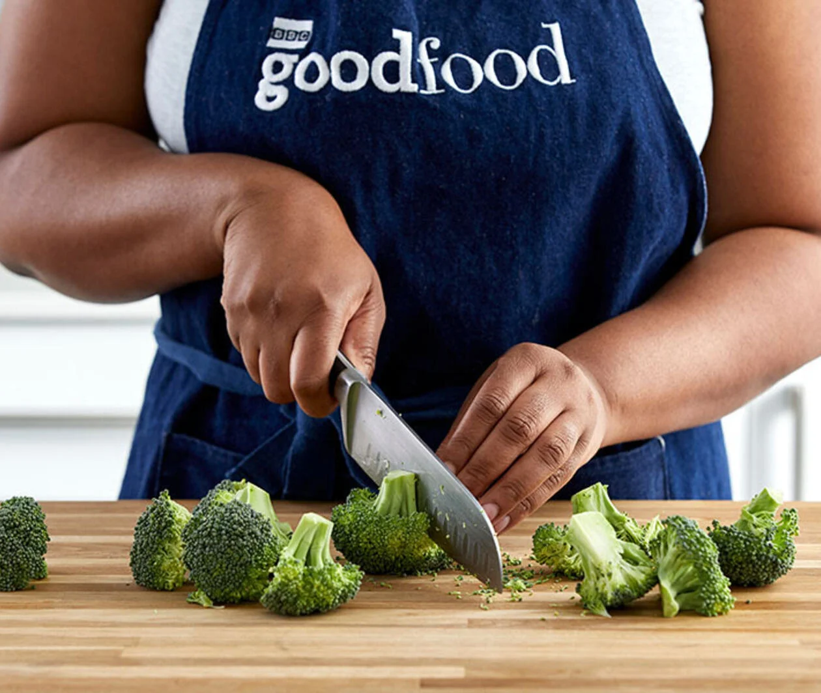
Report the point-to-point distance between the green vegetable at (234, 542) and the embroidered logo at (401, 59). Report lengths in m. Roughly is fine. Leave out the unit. 0.33
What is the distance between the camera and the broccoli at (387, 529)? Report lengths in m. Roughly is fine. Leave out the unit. 0.93
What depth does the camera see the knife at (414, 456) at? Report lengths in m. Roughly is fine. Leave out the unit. 0.95
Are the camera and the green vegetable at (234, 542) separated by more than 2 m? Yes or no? no
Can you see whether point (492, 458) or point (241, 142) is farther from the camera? point (241, 142)
